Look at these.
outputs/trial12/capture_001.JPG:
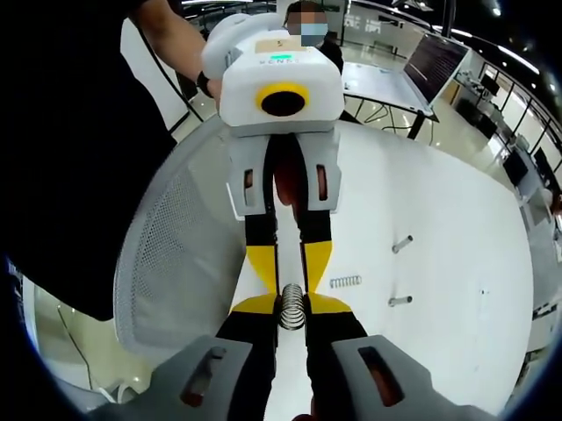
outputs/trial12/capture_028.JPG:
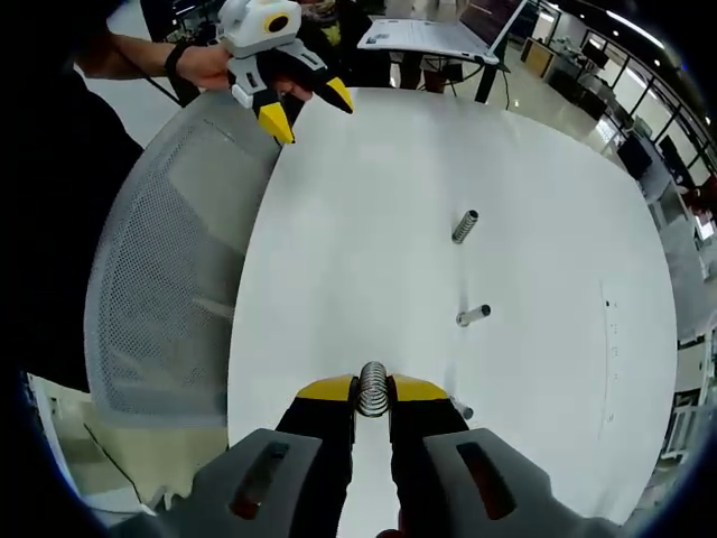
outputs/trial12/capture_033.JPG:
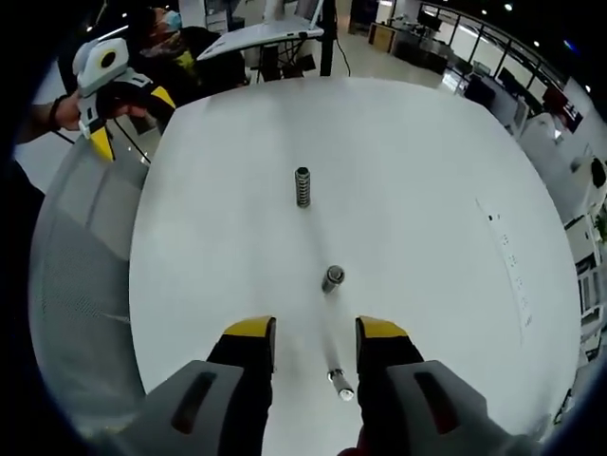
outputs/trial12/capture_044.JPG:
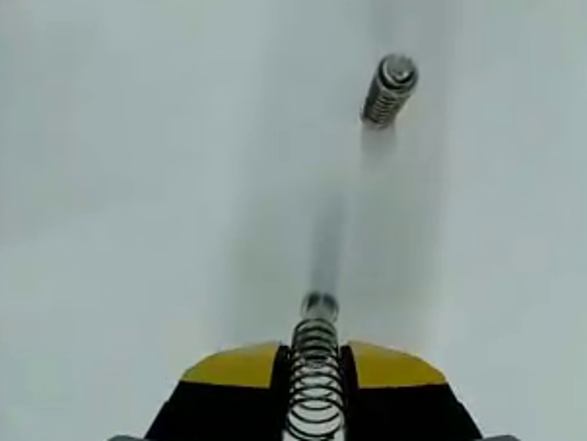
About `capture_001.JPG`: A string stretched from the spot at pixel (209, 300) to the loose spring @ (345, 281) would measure 247 mm.
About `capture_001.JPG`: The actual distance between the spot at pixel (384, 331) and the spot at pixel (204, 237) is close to 366 mm.
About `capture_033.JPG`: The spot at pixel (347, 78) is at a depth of 430 mm.
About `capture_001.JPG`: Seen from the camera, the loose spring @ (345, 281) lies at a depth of 291 mm.
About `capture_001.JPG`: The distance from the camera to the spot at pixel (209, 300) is 295 mm.
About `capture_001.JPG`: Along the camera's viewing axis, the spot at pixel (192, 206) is 286 mm out.
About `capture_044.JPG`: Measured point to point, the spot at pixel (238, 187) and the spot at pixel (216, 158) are 18 mm apart.
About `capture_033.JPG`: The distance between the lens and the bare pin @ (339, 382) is 135 mm.
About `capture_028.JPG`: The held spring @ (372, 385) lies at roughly 111 mm from the camera.
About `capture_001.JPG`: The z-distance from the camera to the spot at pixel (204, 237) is 320 mm.
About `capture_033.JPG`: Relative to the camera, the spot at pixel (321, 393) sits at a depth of 155 mm.
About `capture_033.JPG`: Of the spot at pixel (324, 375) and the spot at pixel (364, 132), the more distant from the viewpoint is the spot at pixel (364, 132).
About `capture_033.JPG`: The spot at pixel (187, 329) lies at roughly 175 mm from the camera.
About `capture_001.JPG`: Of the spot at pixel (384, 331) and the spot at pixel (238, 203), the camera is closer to the spot at pixel (238, 203).
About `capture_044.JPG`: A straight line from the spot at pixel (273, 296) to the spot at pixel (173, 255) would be 51 mm long.
